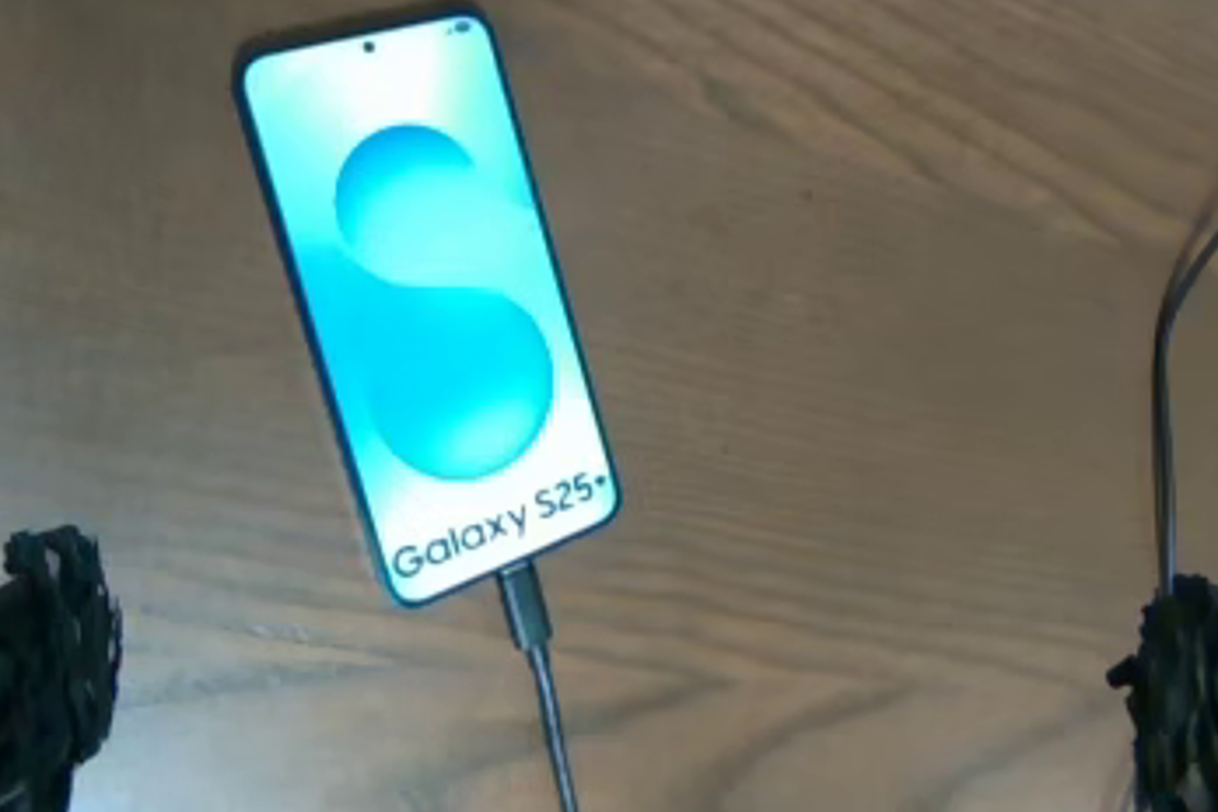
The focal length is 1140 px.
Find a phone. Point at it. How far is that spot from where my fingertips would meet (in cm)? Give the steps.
Where the fingertips would meet: at (612, 649), depth: about 9.5 cm
Phone: at (372, 92), depth: about 31.1 cm
Forward = object depth - fingertip depth = 31.1 - 9.5 = 21.6 cm
Right of the fingertips: about -6.8 cm
Down from the fingertips: about -7.6 cm
Straight-line distance = sqrt(forward^2 + right^2 + down^2) = sqrt(21.6^2 + (-6.8)^2 + (-7.6)^2) = 23.9 cm
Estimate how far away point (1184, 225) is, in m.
0.486
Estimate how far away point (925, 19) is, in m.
0.422
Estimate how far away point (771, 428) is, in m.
0.379
